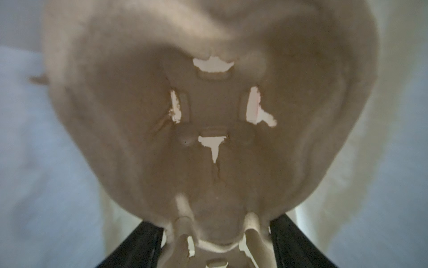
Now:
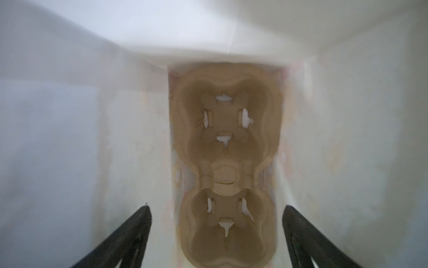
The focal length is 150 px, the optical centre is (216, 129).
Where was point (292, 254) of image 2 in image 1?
on the gripper
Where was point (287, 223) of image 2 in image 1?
on the gripper
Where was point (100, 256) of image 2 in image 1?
on the gripper
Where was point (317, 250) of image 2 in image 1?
on the gripper
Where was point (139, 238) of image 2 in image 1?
on the gripper
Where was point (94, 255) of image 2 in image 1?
on the gripper
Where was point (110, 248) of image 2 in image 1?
on the gripper
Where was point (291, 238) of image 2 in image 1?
on the gripper
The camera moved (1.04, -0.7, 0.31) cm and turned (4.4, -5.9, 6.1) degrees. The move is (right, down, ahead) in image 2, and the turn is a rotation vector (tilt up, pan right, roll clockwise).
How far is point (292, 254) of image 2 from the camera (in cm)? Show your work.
In image 1: it moves with the camera, so can't triangulate
Depth ~ 8.2 cm
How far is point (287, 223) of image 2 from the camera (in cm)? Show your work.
In image 1: it moves with the camera, so can't triangulate
Depth ~ 8.7 cm
